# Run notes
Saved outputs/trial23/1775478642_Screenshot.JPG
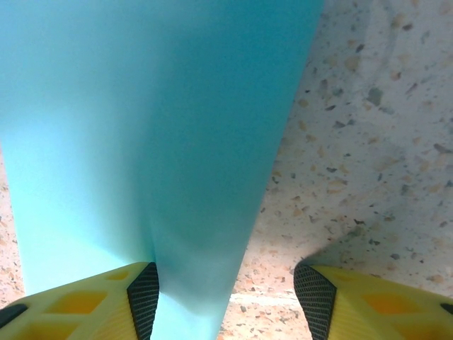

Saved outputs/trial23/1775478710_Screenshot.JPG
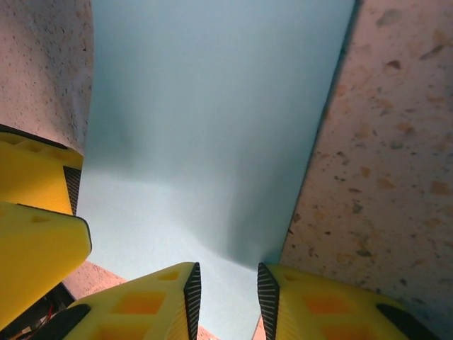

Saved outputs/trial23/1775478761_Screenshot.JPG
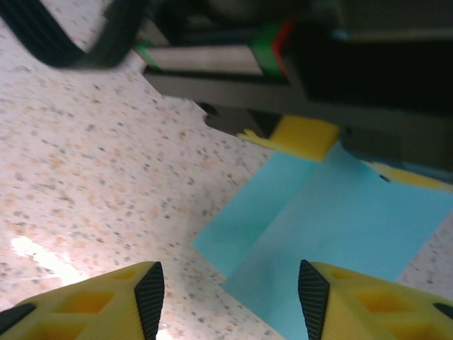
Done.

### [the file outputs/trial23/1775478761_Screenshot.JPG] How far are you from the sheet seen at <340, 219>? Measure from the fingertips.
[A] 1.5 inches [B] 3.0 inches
[B]

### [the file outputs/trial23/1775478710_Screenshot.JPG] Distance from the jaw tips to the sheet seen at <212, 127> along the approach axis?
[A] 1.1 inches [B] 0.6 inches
[B]

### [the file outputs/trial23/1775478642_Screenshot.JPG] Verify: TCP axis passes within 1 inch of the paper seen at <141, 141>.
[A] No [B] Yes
[A]

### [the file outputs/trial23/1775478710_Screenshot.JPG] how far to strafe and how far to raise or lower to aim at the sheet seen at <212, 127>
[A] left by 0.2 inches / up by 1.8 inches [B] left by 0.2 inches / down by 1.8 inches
[A]

